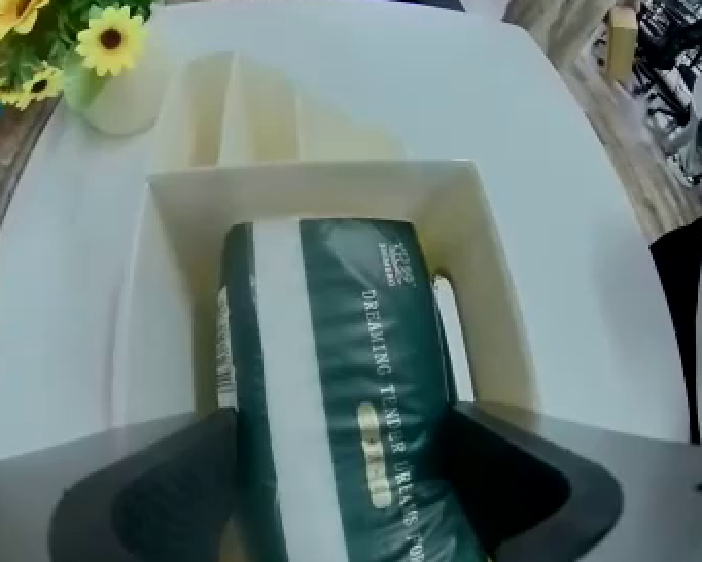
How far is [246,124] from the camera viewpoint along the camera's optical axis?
0.224m

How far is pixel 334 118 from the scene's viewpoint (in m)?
0.235

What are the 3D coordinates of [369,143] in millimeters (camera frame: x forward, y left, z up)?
(230, -15, 109)

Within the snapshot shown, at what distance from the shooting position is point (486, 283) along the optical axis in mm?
104

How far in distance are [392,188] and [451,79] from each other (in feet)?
0.842

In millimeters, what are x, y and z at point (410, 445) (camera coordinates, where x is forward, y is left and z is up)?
(82, -17, -47)

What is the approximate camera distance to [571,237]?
223 mm

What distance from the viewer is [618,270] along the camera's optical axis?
219 mm

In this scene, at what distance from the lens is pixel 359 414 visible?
0.084 m

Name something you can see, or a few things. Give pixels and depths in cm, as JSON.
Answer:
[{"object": "cream box holder", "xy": [311, 186], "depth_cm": 10.2}, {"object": "white table", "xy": [392, 73], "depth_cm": 26.5}, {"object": "small white pot", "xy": [124, 103], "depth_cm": 18.7}]

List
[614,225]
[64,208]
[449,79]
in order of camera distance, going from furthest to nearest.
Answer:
[449,79] > [614,225] > [64,208]

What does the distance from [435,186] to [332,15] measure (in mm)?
343

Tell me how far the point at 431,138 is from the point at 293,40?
0.621ft

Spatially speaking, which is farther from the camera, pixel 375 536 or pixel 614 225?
pixel 614 225

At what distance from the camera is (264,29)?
0.274 metres

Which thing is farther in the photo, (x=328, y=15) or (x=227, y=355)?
(x=328, y=15)

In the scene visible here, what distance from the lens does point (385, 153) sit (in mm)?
228

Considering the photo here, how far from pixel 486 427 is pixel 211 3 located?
50.0 cm
